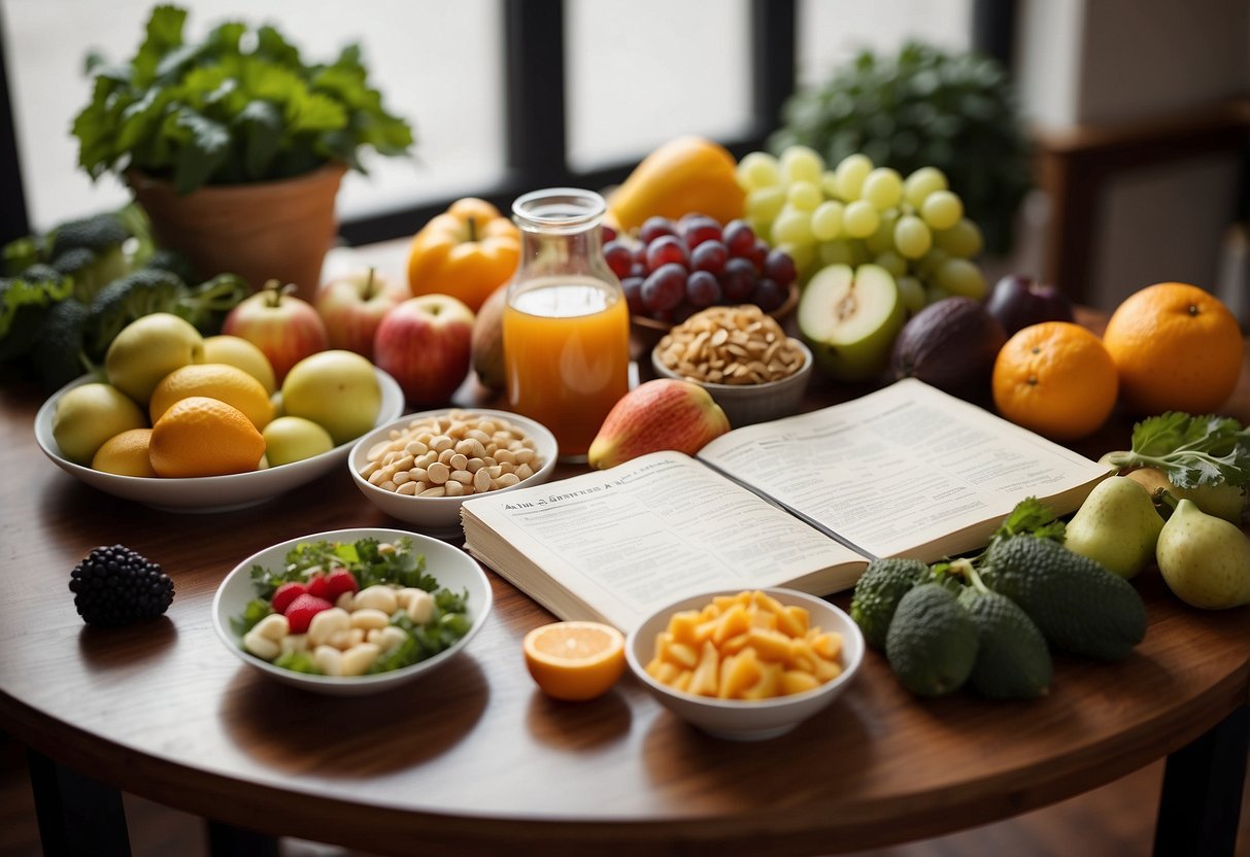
farther from lens, the bunch of grapes at pixel (866, 220) or the white ceramic bowl at pixel (207, 485) - The bunch of grapes.
farther object (the bowl of salad at pixel (352, 609) | the glass bottle at pixel (565, 320)) - The glass bottle.
the surface at (932, 235) camera depth - 54.0 in.
depth gap the surface at (121, 29) vs the surface at (282, 659) - 33.1 in.
true distance the white ceramic bowl at pixel (207, 485) to the glass bottle at pixel (565, 320) - 9.3 in.
the open book at pixel (776, 504) ↔ the bowl of salad at pixel (352, 609) distance - 10.4 in.
